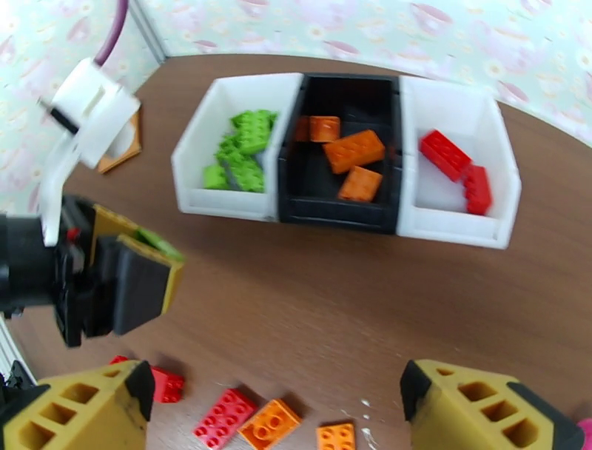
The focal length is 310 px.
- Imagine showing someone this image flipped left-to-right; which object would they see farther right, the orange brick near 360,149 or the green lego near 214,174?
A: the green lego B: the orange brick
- A
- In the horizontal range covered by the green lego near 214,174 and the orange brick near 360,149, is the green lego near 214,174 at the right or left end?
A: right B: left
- B
